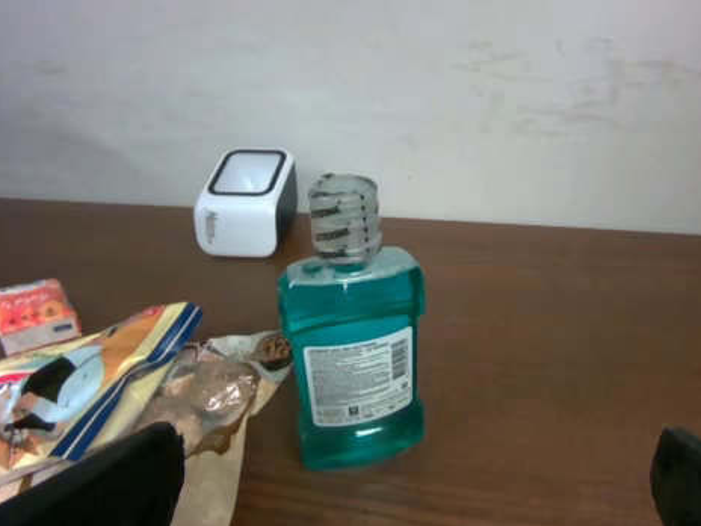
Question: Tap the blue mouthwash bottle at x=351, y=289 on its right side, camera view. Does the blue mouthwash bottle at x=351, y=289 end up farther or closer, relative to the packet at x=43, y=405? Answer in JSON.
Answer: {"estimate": "closer"}

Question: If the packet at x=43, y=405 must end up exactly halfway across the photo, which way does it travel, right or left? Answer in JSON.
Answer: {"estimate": "right"}

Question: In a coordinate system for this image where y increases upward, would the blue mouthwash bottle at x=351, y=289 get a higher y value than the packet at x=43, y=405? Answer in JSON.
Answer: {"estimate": "yes"}

